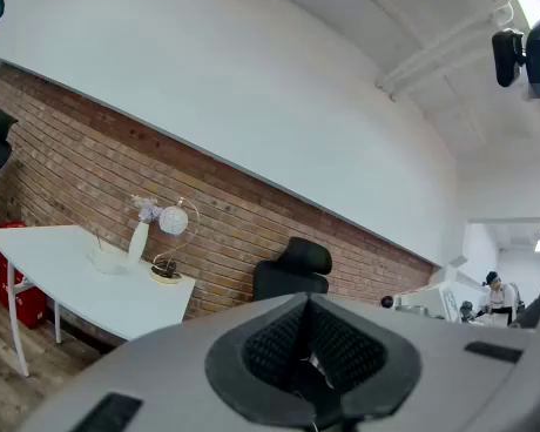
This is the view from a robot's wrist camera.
Q: Give me the depth of the spot at pixel (x=441, y=108). I need it in cm. Just the number.
A: 119.4
Q: Give me the depth of the spot at pixel (x=264, y=230). I need it in cm. Just the number.
A: 111.9
Q: Give me the depth of the spot at pixel (x=414, y=268). I need it in cm. Just the number.
A: 154.3
Q: Give me the depth of the spot at pixel (x=440, y=203). I need it in cm. Just the number.
A: 149.9
Q: Give me the depth of the spot at pixel (x=225, y=279). I need it in cm. Just the number.
A: 105.7
Q: Give me the depth of the spot at pixel (x=302, y=262). I need it in cm. Just the number.
A: 98.7
Q: Estimate how far from the lens the spot at pixel (x=336, y=140) is. I need it in cm. Just the number.
A: 109.4
